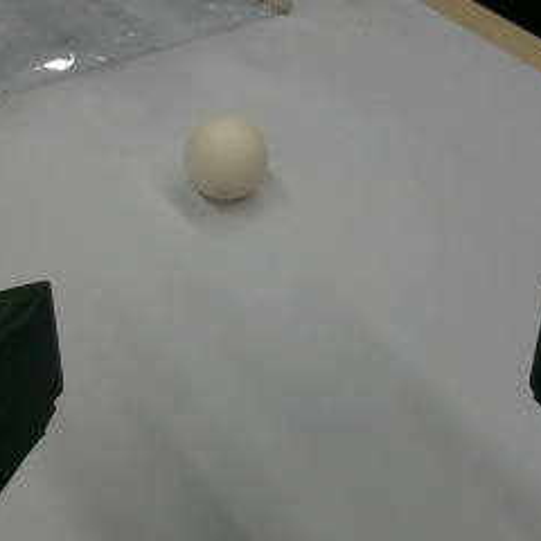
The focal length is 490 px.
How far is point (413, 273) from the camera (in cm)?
23.1
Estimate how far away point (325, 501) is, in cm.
16.7
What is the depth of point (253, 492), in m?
0.166
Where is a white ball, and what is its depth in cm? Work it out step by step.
Position in the image: (226, 149)
Edges: (226, 116), (226, 199)
Span in the image = 199 - 116 = 83 px
Actual span ≈ 3.8 cm
Depth = focal length × actual span / span in the image = 490 × 3.8 / 83 = 22.4 cm
